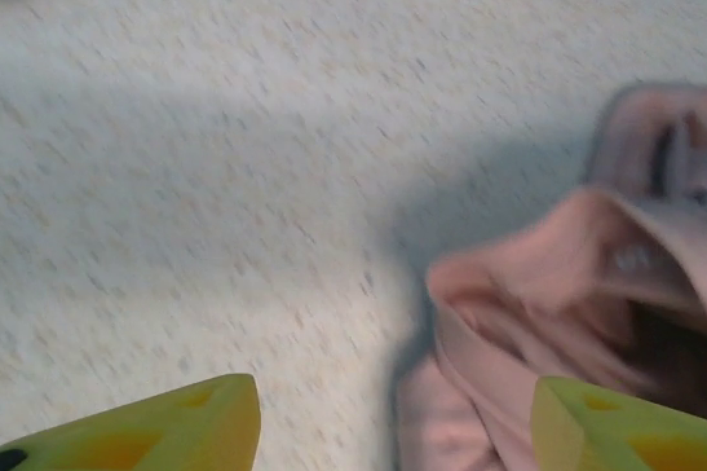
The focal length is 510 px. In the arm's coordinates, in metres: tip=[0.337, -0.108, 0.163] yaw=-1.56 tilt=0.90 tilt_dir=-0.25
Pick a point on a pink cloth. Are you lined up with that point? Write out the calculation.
Pink cloth: pixel (650, 289)
Where the gripper would land, going straight down: (292, 411)
Gap right in the picture ≈ 0.119 m
Gap up in the picture ≈ 0.044 m
Picture right, in the arm's axes = (cos(yaw), sin(yaw)) = (cos(-1.56), sin(-1.56)) = (0.011, -1.000)
Picture up, in the arm's axes = (-sin(yaw), cos(yaw)) = (1.000, 0.011)
Move = gap right × picture right + gap up × picture up = 0.119 × (0.011, -1.000) + 0.044 × (1.000, 0.011) = (0.045, -0.119) m
New position = tip + move = (0.337, -0.108) + (0.045, -0.119) = (0.382, -0.227) m
Length of the move = √(0.045² + (-0.119)²) = 0.127 m
Lined up (within 0.02 m)? 0.127 ≥ 0.02, so no
